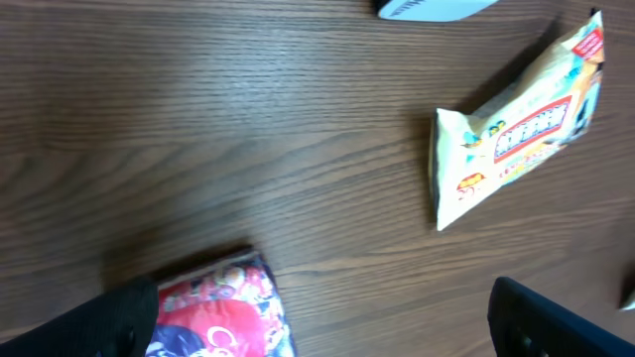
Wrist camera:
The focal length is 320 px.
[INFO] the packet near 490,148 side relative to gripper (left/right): Right
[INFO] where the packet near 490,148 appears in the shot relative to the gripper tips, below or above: Above
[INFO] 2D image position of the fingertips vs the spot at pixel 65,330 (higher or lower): Higher
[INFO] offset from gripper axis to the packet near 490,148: 155 mm right / 30 mm down
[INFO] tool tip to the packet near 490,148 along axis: 201 mm
